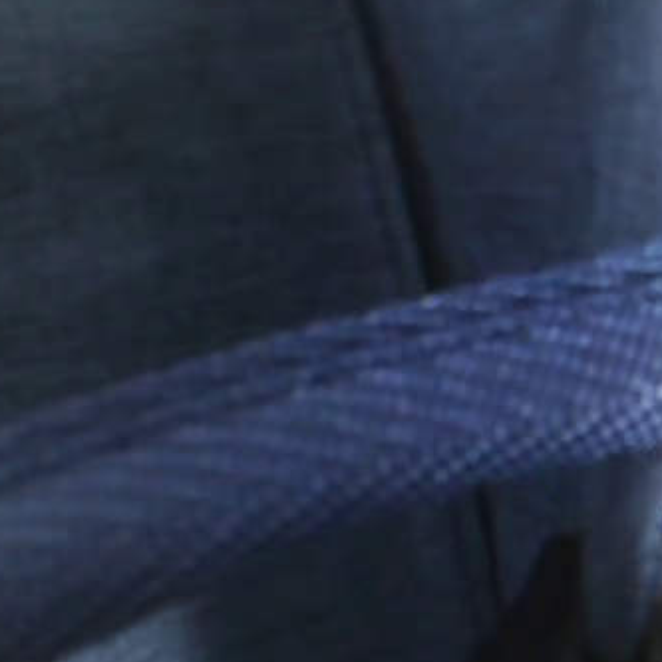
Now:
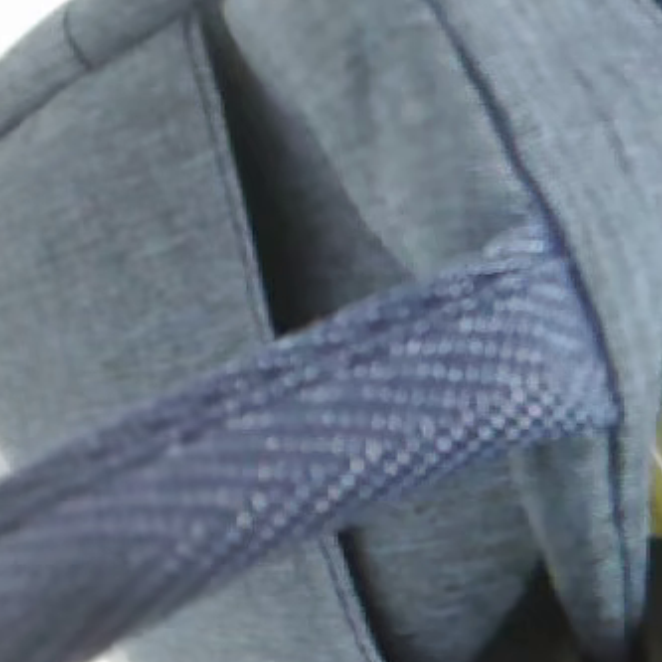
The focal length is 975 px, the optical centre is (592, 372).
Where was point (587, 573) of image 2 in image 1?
moved
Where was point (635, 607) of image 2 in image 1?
on the gripper
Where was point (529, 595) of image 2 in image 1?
on the gripper
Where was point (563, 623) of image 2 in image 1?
on the gripper
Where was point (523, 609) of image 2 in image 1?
on the gripper
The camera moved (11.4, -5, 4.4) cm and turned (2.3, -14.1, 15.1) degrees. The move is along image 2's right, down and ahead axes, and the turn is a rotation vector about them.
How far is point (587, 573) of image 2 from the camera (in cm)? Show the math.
Same point in image 1: it moved, so can't triangulate
Estimated depth ≈ 9.4 cm
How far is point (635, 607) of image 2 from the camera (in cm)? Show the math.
Same point in image 1: it moves with the camera, so can't triangulate
Estimated depth ≈ 9.6 cm
